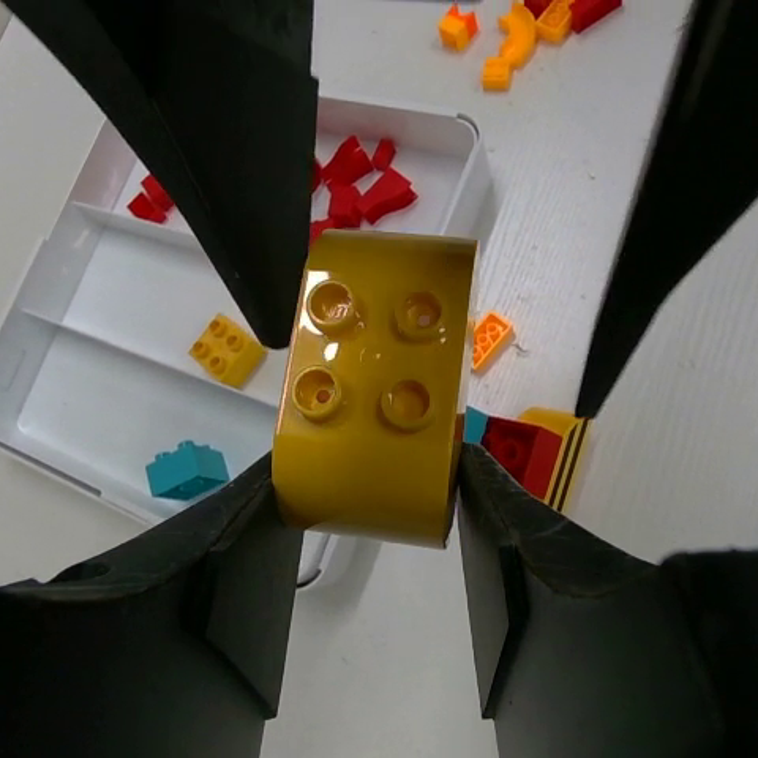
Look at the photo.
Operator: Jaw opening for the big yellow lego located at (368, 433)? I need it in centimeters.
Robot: Approximately 3.2 cm.
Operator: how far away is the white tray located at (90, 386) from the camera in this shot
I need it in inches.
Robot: The white tray located at (90, 386) sits about 16.1 in away.
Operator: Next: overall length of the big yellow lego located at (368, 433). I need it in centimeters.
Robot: 5.7 cm or so.
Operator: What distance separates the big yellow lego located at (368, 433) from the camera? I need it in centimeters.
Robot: 10.8 cm or so.
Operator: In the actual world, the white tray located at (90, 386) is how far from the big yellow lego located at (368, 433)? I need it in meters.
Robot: About 0.363 m apart.
